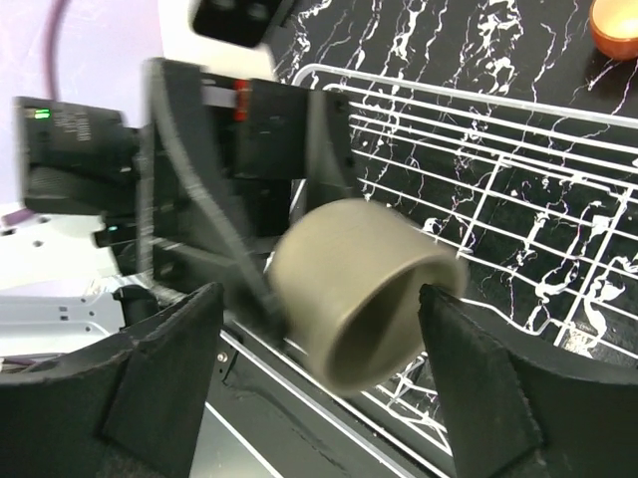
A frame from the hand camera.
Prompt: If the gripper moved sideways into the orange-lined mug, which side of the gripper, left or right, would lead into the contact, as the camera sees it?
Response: right

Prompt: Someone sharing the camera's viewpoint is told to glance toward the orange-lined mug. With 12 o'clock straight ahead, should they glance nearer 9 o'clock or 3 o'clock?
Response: 3 o'clock

